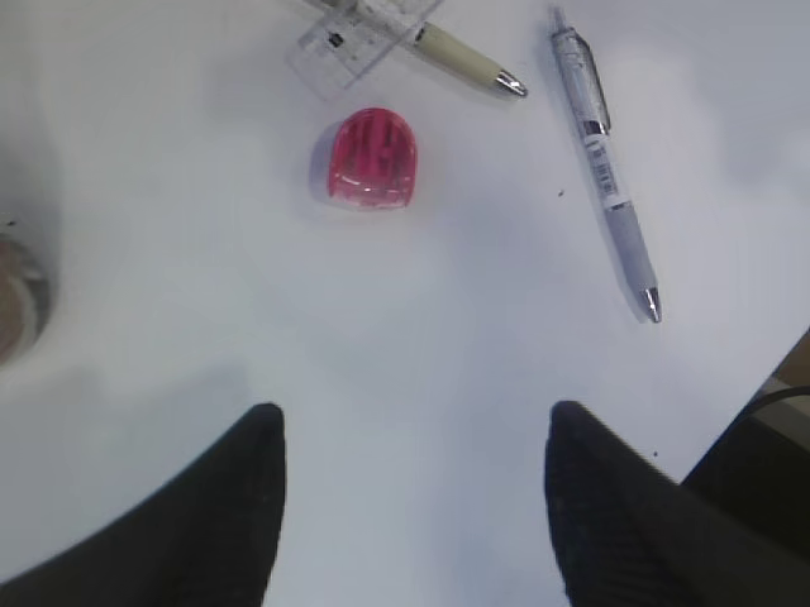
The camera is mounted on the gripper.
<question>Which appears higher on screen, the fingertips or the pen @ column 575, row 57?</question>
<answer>The pen @ column 575, row 57</answer>
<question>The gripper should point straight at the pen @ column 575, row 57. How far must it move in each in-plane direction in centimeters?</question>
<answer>right by 7.1, then up by 6.6</answer>
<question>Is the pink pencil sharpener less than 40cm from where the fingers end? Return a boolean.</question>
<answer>True</answer>
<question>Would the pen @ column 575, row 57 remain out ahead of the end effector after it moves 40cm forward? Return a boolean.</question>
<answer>False</answer>
